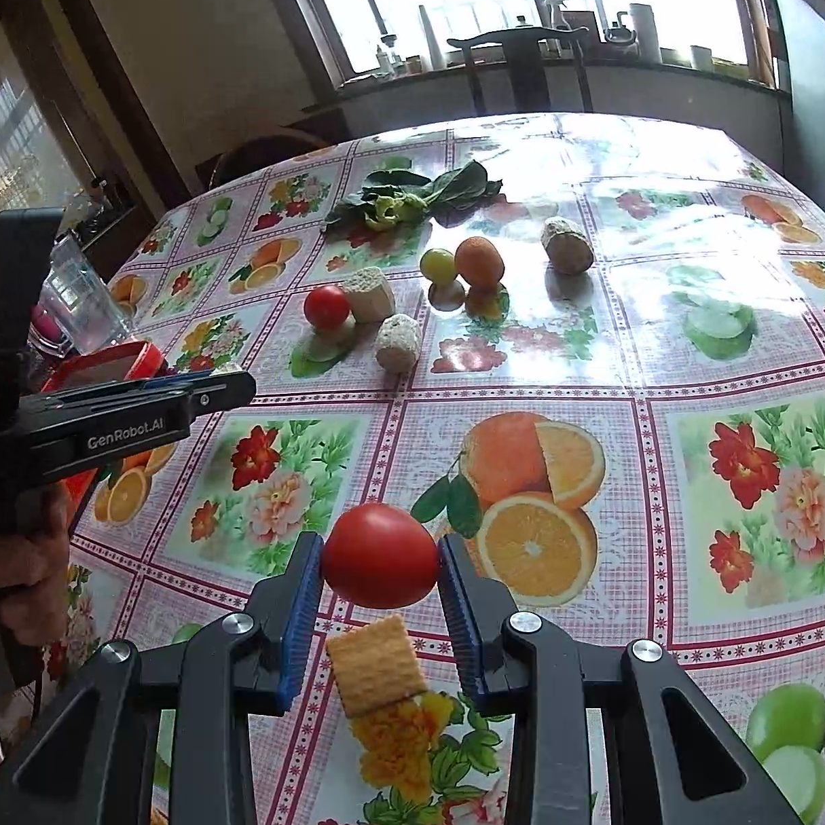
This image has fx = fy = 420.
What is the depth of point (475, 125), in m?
0.39
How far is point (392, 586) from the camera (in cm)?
10.8
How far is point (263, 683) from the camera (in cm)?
6.5
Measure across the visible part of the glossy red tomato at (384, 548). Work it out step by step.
True size ≈ 3.0 cm
Edge pixels: (366, 608), (397, 508)
Size in the image = √((397 − 366)² + (608 − 508)²) = 105 px
